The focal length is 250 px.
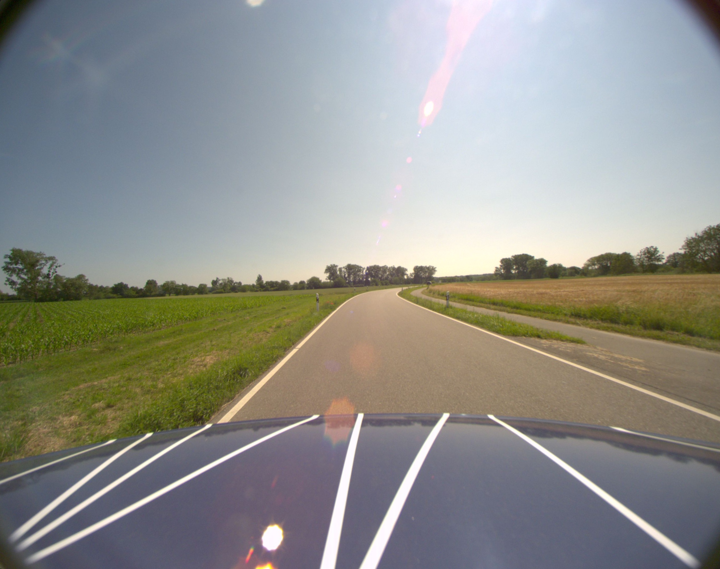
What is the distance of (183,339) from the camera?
39.7 feet

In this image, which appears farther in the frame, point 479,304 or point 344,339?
point 479,304

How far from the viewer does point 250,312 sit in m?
22.3

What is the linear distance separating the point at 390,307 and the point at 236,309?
50.2 feet

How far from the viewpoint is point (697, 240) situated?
256ft

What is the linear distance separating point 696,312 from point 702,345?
2980 millimetres

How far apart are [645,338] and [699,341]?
98cm

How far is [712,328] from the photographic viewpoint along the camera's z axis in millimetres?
6901

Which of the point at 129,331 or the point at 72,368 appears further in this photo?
the point at 129,331

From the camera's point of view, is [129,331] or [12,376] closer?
[12,376]

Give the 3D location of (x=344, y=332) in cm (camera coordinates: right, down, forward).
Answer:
(-60, 157, 875)

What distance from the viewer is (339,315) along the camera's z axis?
13663mm

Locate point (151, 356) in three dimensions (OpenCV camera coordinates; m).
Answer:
(-7.58, 2.50, 9.13)

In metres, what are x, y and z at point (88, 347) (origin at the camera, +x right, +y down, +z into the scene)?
(-10.94, 2.42, 10.14)

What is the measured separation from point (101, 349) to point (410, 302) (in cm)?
1902

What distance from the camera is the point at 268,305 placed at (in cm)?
3003

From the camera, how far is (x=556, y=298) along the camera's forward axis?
663 inches

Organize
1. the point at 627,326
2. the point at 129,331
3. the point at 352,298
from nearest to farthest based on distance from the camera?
the point at 627,326, the point at 129,331, the point at 352,298

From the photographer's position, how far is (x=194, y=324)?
15855 mm

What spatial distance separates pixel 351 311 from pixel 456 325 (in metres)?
7.32

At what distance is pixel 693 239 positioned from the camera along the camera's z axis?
7883 cm

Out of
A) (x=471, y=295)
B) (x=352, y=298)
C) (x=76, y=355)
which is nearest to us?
(x=76, y=355)

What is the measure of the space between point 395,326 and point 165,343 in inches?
399
